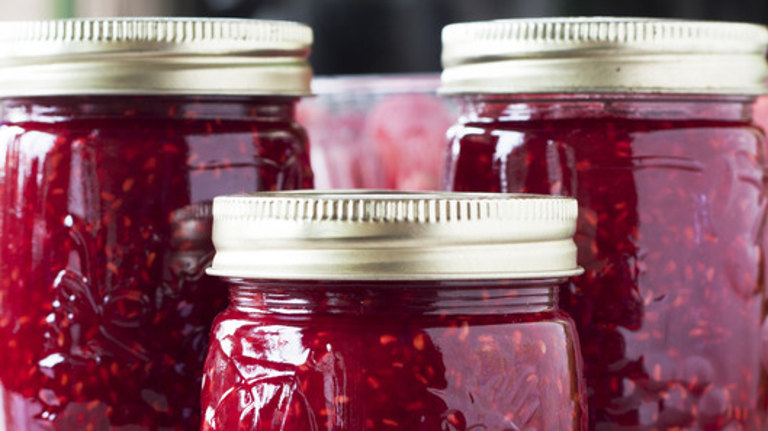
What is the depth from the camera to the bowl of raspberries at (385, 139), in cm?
68.6
